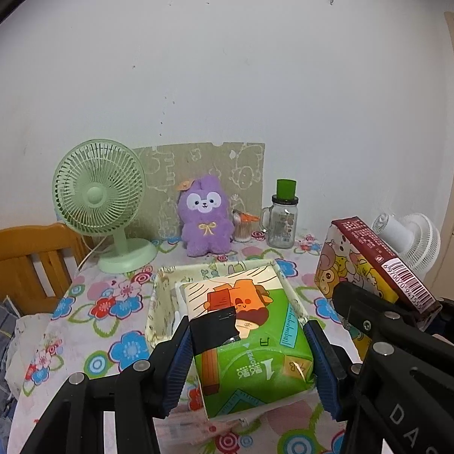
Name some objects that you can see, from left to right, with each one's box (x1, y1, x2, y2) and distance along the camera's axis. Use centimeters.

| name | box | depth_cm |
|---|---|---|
| green desk fan | [53, 140, 157, 274] | 36.9 |
| purple plush toy | [178, 175, 234, 257] | 58.2 |
| glass mason jar | [260, 195, 298, 249] | 61.7 |
| white fan | [372, 213, 440, 278] | 68.4 |

